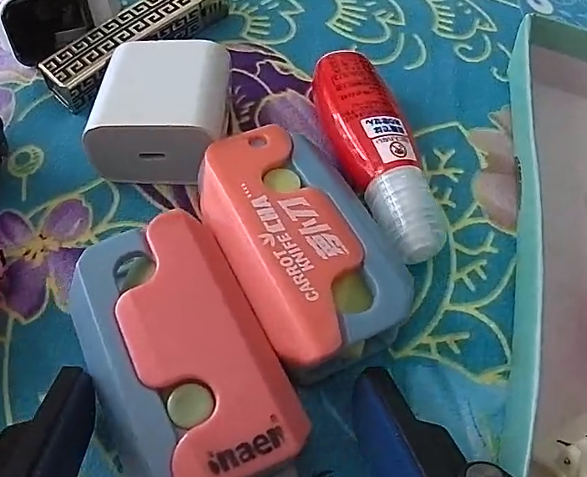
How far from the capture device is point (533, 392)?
97 mm

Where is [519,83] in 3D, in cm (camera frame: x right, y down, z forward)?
(7.9, -5.2, 15.8)

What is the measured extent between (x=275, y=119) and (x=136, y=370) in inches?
4.09

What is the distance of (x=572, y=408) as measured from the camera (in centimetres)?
12.2

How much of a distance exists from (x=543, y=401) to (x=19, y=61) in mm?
223

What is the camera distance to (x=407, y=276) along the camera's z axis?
12.7cm

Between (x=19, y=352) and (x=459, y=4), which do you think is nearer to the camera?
(x=19, y=352)

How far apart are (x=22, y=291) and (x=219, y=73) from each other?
0.091m

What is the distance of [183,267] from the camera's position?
0.397 ft

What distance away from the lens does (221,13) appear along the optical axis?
0.655ft

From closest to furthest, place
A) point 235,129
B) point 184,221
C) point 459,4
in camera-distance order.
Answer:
point 184,221 < point 235,129 < point 459,4

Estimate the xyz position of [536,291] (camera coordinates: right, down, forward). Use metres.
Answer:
(0.057, 0.012, 0.110)

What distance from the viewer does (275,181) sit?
139 millimetres

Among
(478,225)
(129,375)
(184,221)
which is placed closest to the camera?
(129,375)

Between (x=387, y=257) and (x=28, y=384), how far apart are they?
101mm

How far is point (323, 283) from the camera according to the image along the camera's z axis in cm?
12.2

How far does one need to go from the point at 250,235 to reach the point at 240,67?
0.292 feet

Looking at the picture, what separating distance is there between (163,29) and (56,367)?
0.426 feet

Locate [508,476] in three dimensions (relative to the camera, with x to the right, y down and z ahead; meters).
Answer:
(0.039, 0.041, 0.078)

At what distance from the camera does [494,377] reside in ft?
0.423

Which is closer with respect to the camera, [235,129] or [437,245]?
[437,245]

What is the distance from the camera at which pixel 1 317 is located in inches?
5.10
